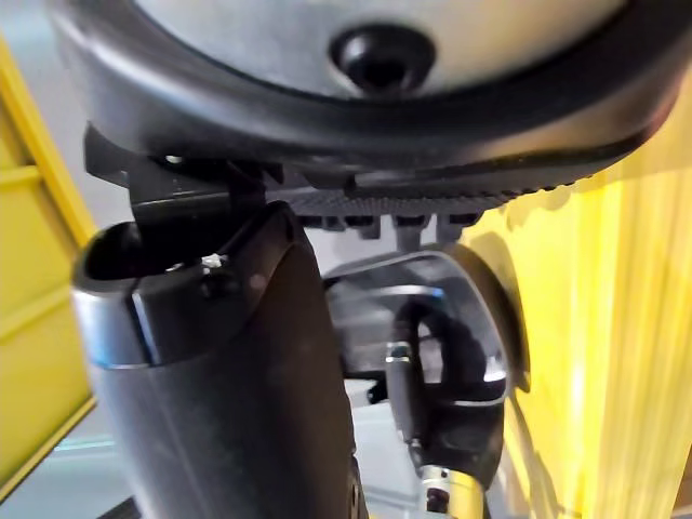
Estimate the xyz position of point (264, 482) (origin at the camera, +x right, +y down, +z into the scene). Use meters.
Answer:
(-0.017, 0.042, 0.063)

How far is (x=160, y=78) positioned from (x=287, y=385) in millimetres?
56

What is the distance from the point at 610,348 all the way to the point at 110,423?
0.155 metres

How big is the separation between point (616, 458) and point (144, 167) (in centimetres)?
21.0

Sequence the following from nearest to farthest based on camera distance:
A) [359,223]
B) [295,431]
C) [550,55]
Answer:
[550,55] < [295,431] < [359,223]

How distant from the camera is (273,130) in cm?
5.0

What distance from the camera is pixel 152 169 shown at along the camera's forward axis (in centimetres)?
6.1

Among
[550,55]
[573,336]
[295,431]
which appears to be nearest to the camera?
[550,55]

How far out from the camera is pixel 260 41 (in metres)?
0.043

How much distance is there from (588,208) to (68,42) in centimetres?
14.1

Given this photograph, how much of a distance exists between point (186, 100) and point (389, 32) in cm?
3.0

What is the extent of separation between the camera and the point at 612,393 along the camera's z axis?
5.15 inches

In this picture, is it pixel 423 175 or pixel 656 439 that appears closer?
pixel 423 175

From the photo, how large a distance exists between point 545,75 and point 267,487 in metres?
0.086

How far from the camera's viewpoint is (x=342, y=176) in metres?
0.064

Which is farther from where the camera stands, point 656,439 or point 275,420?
point 656,439

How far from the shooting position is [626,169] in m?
0.098

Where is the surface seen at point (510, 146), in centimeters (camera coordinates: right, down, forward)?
(2.6, -1.9, 5.3)

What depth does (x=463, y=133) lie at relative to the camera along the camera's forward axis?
5.1 cm

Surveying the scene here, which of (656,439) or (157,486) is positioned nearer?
(157,486)

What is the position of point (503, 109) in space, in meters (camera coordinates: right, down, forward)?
(0.023, -0.024, 0.050)

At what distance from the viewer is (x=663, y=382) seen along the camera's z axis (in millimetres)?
126

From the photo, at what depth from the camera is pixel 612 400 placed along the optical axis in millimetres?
132
